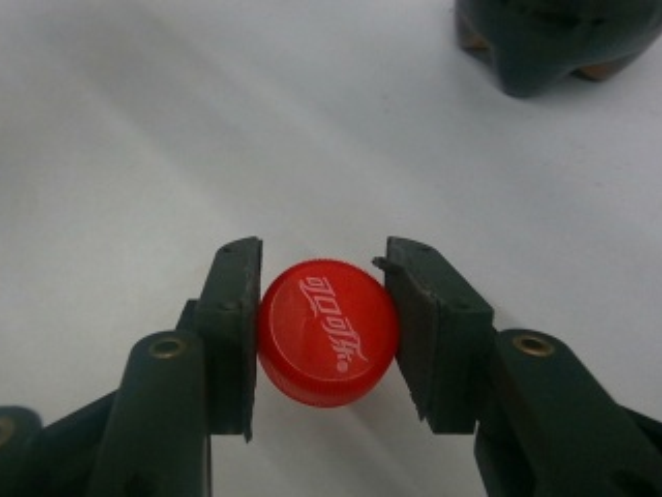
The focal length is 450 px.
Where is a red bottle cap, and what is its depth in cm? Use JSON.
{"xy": [325, 334], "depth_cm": 8.3}
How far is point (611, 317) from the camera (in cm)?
12.0
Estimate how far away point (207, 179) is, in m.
0.156
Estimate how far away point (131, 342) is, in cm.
14.0
